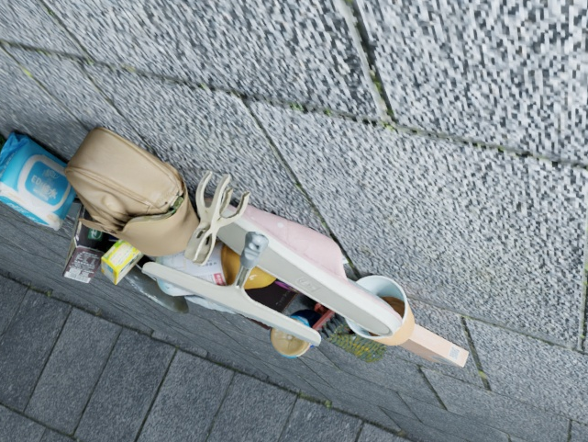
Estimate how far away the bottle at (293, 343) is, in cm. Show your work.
Endpoints: (274, 348), (320, 314)
Real size ≈ 9.3 cm
Size in the image = √((320 − 274)² + (348 − 314)²) = 57 px
Focal length ≈ 840 px
Distance = focal length × real size / size in the image = 840 × 9.3 / 57 = 137.1 cm
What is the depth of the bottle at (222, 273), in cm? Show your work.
Endpoints: (160, 287), (272, 275)
Real size ≈ 14.7 cm
Size in the image = √((272 − 160)² + (287 − 275)²) = 113 px
Distance = focal length × real size / size in the image = 840 × 14.7 / 113 = 109.3 cm
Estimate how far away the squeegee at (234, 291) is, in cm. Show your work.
Endpoints: (143, 266), (320, 342)
Real size ≈ 22.4 cm
Size in the image = √((320 − 143)² + (342 − 266)²) = 193 px
Distance = focal length × real size / size in the image = 840 × 22.4 / 193 = 97.5 cm
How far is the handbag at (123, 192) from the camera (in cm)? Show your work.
Endpoints: (69, 160), (193, 231)
Real size ≈ 16.7 cm
Size in the image = √((193 − 69)² + (231 − 160)²) = 143 px
Distance = focal length × real size / size in the image = 840 × 16.7 / 143 = 98.1 cm
